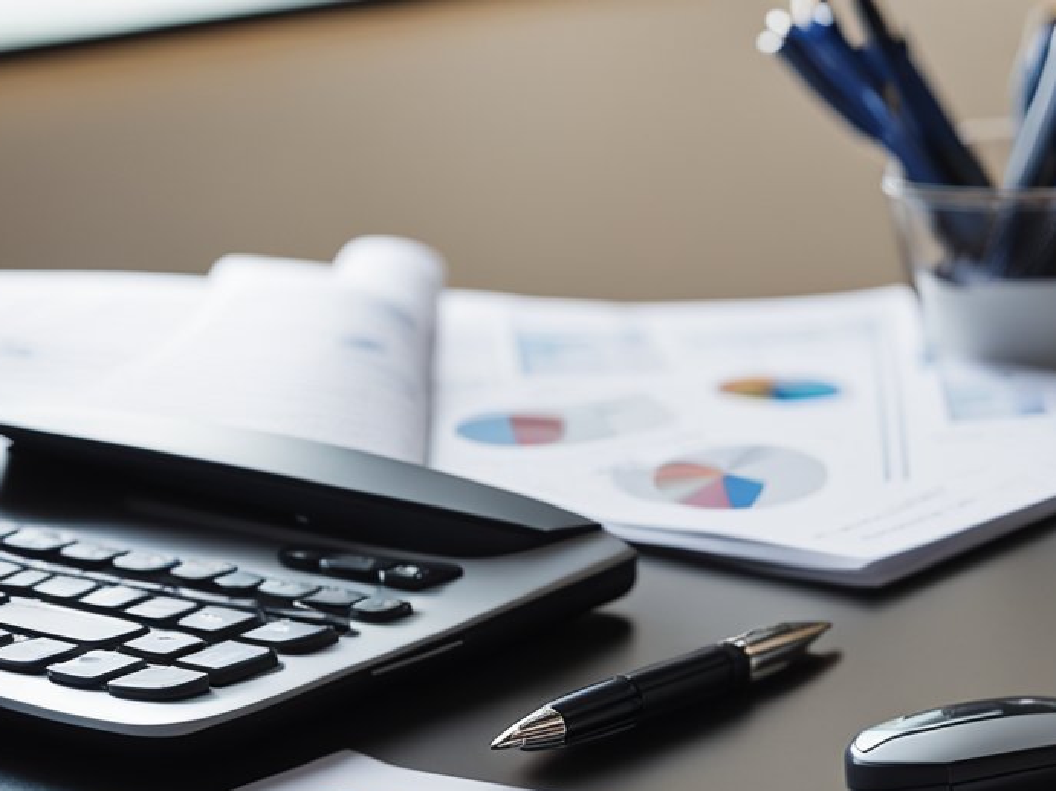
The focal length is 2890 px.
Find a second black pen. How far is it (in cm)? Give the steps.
Pixel: (659, 689)
Edge pixels: (488, 745), (827, 626)
Size in pixels = √((827 − 488)² + (745 − 626)²) = 359 px
Actual size ≈ 10.3 cm
Distance from the camera = focal length × actual size ÷ size in pixels = 2890 × 10.3 ÷ 359 = 82.9 cm
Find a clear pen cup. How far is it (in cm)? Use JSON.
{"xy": [1043, 269], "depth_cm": 110.4}
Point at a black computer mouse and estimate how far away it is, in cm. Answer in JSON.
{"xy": [1010, 761], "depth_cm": 76.7}
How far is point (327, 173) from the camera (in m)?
1.436
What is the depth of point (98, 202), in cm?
133.0
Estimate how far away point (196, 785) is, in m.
0.792
